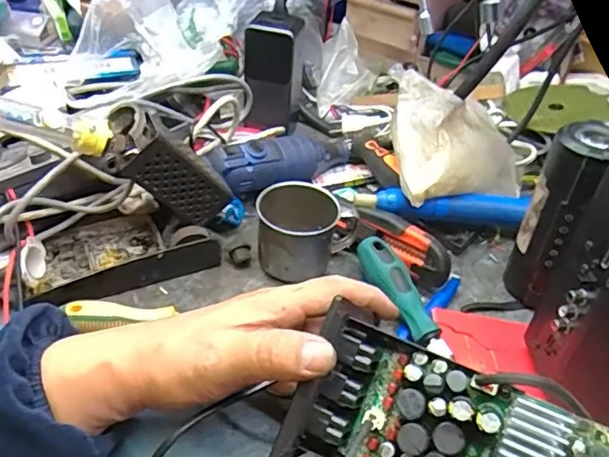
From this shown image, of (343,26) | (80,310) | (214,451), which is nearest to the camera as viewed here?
(214,451)

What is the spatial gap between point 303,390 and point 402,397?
51mm

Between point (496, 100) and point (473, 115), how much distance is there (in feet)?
0.327

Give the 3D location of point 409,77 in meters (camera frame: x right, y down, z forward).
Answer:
(0.095, -0.137, 0.502)

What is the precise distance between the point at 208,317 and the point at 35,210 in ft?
0.677

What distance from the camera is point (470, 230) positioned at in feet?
1.728

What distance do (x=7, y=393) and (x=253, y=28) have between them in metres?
0.414

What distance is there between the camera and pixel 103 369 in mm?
304

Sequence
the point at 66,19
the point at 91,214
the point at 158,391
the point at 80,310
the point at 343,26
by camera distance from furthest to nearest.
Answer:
1. the point at 66,19
2. the point at 343,26
3. the point at 91,214
4. the point at 80,310
5. the point at 158,391

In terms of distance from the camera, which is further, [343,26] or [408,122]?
[343,26]

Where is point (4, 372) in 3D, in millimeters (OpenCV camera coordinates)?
(-154, 74, 280)

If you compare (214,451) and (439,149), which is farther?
(439,149)

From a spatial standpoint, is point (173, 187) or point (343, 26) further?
point (343, 26)

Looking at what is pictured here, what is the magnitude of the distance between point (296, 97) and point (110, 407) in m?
0.446

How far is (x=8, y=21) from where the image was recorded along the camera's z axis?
786mm

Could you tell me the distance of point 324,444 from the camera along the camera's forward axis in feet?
0.954

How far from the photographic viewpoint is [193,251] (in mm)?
458

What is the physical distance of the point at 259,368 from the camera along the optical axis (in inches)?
10.63

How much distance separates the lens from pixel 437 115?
48.1cm

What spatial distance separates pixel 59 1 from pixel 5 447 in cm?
70.3

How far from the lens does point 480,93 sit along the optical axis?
0.598 m

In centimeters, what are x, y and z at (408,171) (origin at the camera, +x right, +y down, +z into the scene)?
(9.0, -4.9, 48.0)

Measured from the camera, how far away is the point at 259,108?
2.146 ft
